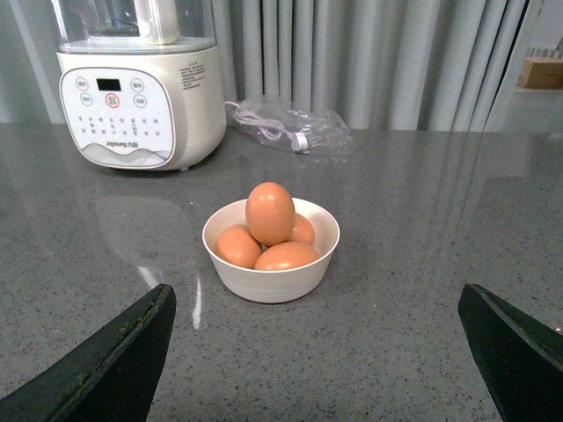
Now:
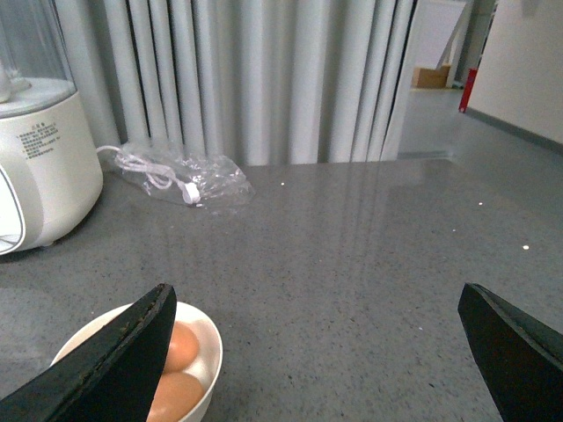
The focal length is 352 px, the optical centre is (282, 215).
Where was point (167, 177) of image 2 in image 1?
[278, 129]
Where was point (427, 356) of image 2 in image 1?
[530, 277]
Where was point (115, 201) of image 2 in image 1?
[233, 146]
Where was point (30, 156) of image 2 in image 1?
[185, 87]
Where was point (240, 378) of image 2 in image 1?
[348, 268]
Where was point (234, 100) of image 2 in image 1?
[342, 65]
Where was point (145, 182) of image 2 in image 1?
[258, 133]
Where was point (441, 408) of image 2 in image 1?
[542, 314]
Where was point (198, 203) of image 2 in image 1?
[305, 150]
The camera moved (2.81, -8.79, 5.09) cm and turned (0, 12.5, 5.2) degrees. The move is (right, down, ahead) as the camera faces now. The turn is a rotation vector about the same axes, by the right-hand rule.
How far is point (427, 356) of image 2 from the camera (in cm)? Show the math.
Same point in image 1: (530, 277)
Lens distortion: small
With the camera's turn undone = (530, 277) rotated by (0, -12.5, -5.2) degrees = (433, 253)
Shift in y = 253 − 356 = -103 px
Pixels from centre = 253 − 215 = 38 px
Depth = (focal length × move down − pixels from centre × move ahead) / shift = (352 × (-8.79) − 38 × 5.09) / (-103) = (-3094.08 − 193.42) / (-103) = -3287.5 / (-103) = 31.9 cm
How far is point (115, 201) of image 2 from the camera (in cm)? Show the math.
Same point in image 1: (233, 146)
Lens distortion: small
With the camera's turn undone = (233, 146) rotated by (0, -12.5, -5.2) degrees = (144, 151)
Shift in y = 151 − 201 = -50 px
Pixels from centre = 151 − 215 = -64 px
Depth = (focal length × move down − pixels from centre × move ahead) / shift = (352 × (-8.79) − (-64) × 5.09) / (-50) = (-3094.08 − (-325.76)) / (-50) = -2768.32 / (-50) = 55.4 cm
